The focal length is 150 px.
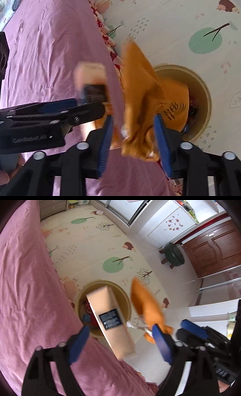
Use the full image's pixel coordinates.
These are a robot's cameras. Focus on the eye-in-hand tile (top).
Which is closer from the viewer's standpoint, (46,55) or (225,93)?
(46,55)

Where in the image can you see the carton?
[91, 83]

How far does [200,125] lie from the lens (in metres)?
0.457

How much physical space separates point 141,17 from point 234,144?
95.6cm

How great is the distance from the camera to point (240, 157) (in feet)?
1.640

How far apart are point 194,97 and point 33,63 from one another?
63.8 centimetres

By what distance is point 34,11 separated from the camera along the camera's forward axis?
1.935ft

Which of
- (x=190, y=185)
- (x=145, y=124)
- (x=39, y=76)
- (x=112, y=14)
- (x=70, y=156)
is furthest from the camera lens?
(x=112, y=14)

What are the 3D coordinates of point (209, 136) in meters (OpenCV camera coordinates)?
(0.416, 0.196, 0.600)

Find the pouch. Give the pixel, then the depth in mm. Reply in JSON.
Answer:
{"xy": [148, 97], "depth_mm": 127}

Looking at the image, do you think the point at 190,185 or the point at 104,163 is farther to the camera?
the point at 104,163

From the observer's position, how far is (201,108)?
0.508m

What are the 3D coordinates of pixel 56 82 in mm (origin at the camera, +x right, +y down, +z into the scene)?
(-163, -36, 349)

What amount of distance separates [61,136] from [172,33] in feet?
2.801

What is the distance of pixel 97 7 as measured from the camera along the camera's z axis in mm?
1119

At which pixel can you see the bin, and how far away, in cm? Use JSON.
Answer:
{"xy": [202, 88], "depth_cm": 43.3}

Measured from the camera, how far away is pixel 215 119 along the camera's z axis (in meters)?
0.600

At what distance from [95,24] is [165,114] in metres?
0.660

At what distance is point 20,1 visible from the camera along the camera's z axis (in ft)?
3.185

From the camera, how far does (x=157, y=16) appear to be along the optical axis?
32.99 inches
